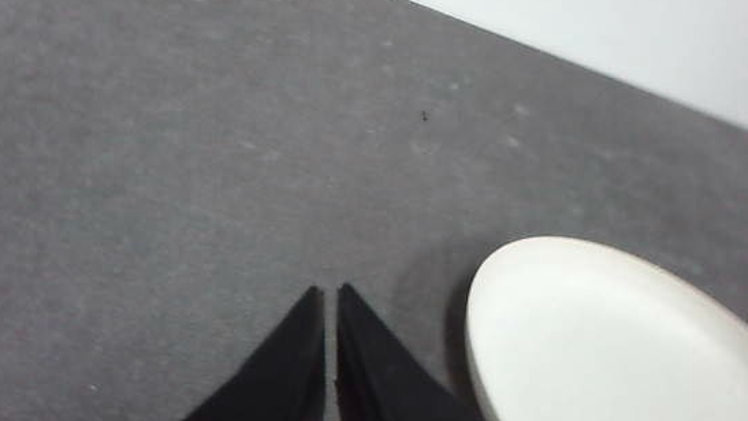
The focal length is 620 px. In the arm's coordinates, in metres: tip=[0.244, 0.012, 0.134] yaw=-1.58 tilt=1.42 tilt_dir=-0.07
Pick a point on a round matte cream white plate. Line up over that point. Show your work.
Round matte cream white plate: at (611, 369)
Where the gripper would land: below the picture
Error right in the picture ≈ 0.185 m
Error up in the picture ≈ 0.126 m
Picture right, in the arm's axes = (cos(yaw), sin(yaw)) = (cos(-1.58), sin(-1.58)) = (-0.009, -1.000)
Picture up, in the arm's axes = (-sin(yaw), cos(yaw)) = (1.000, -0.009)
Move = error right · picture right + error up · picture up = 0.185 · (-0.009, -1.000) + 0.126 · (1.000, -0.009) = (0.124, -0.186) m
Goal = tip + move = (0.244, 0.012) + (0.124, -0.186) = (0.368, -0.174) m
Length of the move = √(0.124² + (-0.186)²) = 0.224 m
Lined up before moving (within 0.02 m)? 0.224 ≥ 0.02, so no
